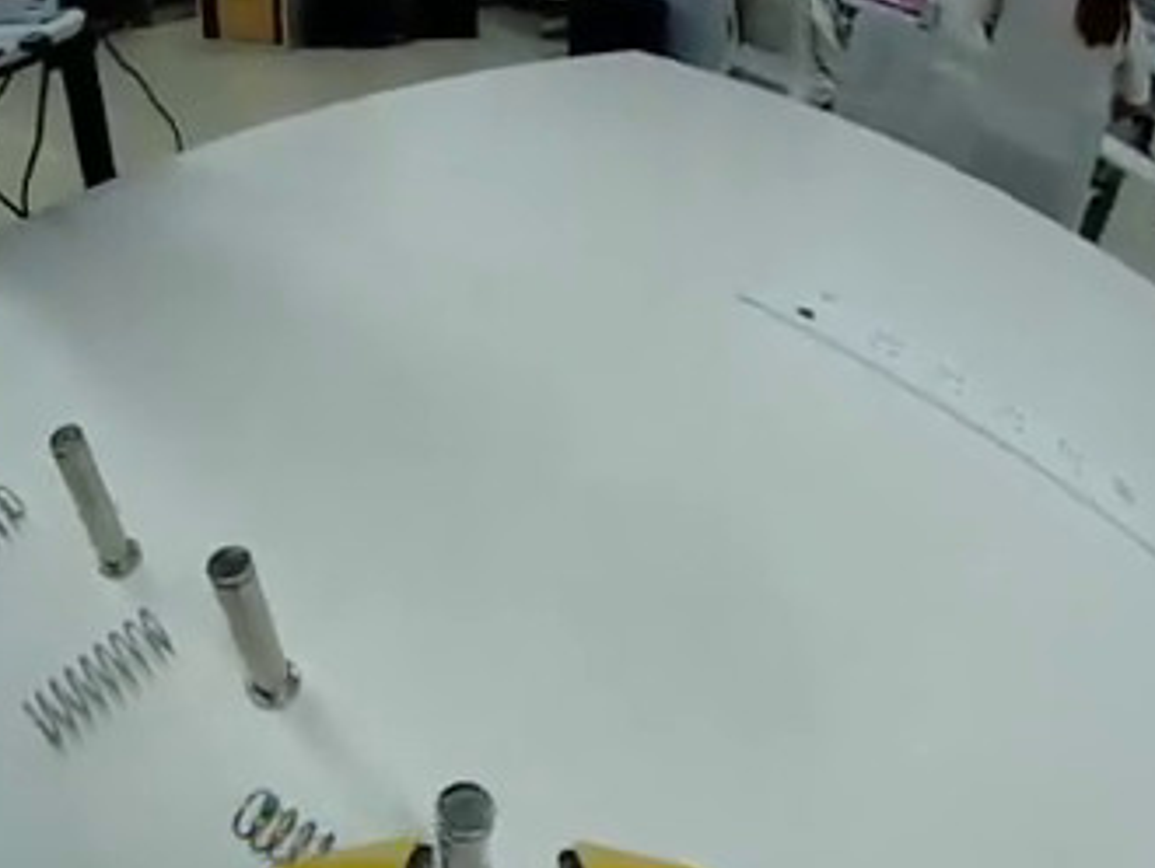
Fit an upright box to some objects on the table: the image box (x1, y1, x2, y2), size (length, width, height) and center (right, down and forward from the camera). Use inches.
metal pin: [206, 546, 301, 707]; [0.6, 0.3, 2.3]; [-3.3, 2.1, 7.0] in

